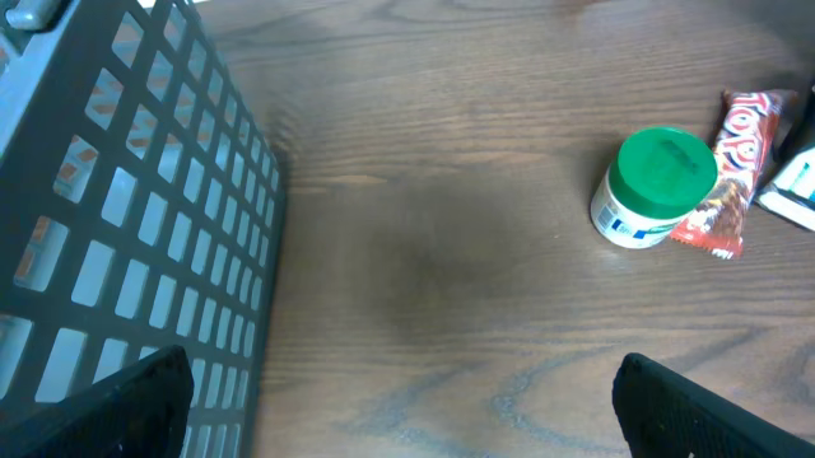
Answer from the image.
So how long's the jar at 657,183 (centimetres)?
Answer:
9.9
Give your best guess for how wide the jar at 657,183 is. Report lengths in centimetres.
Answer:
6.3
